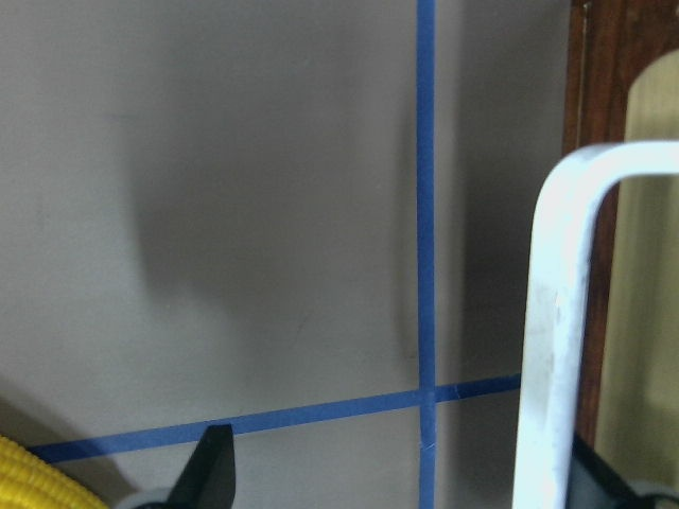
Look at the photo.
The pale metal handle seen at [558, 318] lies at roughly 14cm from the camera.
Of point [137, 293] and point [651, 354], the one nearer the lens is point [651, 354].
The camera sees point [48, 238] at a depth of 22cm.
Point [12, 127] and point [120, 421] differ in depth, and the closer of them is point [12, 127].
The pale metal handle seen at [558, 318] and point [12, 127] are 22cm apart.
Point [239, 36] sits 22cm from the camera.
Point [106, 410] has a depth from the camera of 24cm.
